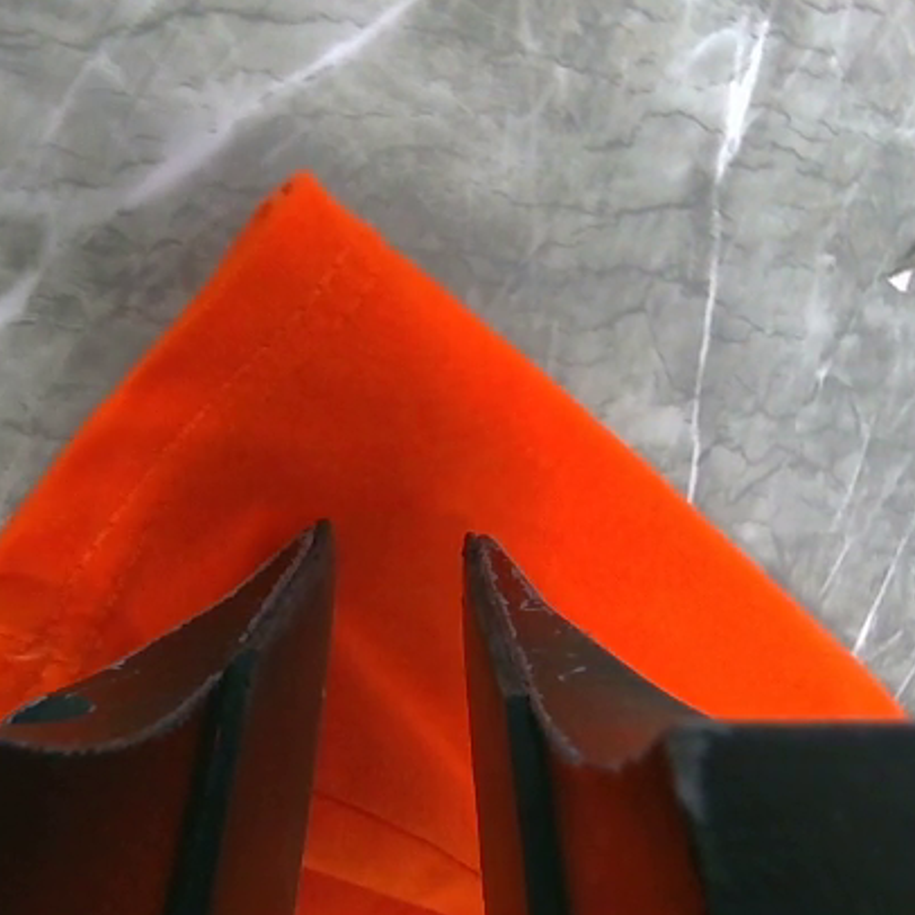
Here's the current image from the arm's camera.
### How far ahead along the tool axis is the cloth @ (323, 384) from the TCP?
0.018 metres

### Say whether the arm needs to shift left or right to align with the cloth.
left

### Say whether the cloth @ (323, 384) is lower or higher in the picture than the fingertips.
higher

